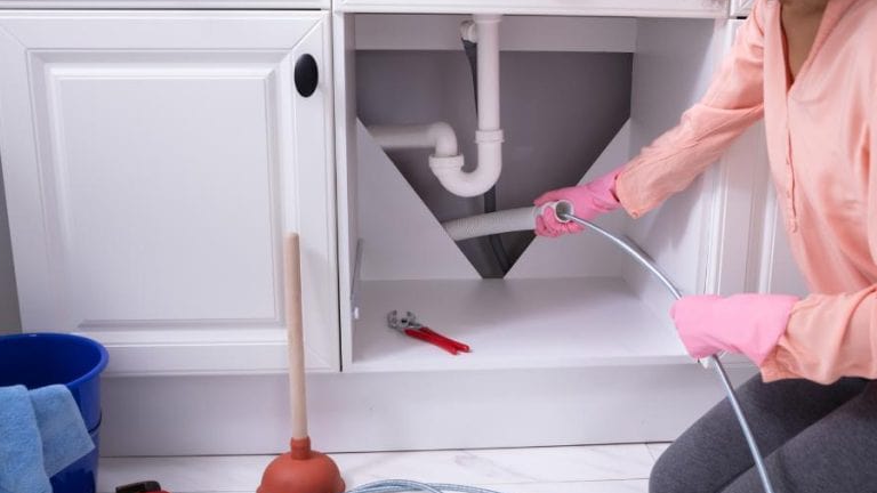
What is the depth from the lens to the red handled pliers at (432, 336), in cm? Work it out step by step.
Edges: (388, 313), (468, 353)
Physical span parallel to the image plane ≈ 15.1 cm
Span in the image = √((468 − 388)² + (353 − 313)²) = 89 px
Focal length ≈ 900 px
Distance from the camera = focal length × physical span / span in the image = 900 × 15.1 / 89 = 152.7 cm
